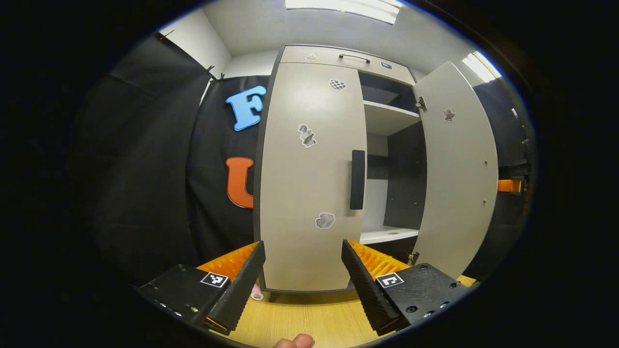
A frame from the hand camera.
- depth of the spot at (x=243, y=111) relative to the spot at (x=423, y=198), how much more
Reply in plain English.
- With the spot at (x=423, y=198) set to zero depth, the spot at (x=243, y=111) sits at 15.7 in.
- What's the depth to the spot at (x=252, y=75)? Reply in plain English.
- Relative to the camera, the spot at (x=252, y=75) sits at a depth of 32.7 in.
- Could you work out the distance between the spot at (x=252, y=75) and the spot at (x=219, y=133)? Reply in plain English.
- The segment joining the spot at (x=252, y=75) and the spot at (x=219, y=133) has a length of 22.0 in.
- Is the distance from the camera to the spot at (x=219, y=133) smaller than the distance from the camera to the spot at (x=283, y=134)? Reply YES or NO.
- NO
- What's the distance from my viewpoint to the spot at (x=348, y=217)? Reply in plain English.
- From the viewpoint of this photo, the spot at (x=348, y=217) is 13.6 in away.
- Report the point-to-point distance between the spot at (x=423, y=198) and the spot at (x=243, y=111). Reply in plain English.
- The spot at (x=243, y=111) lies at a distance from the spot at (x=423, y=198) of about 39.3 in.
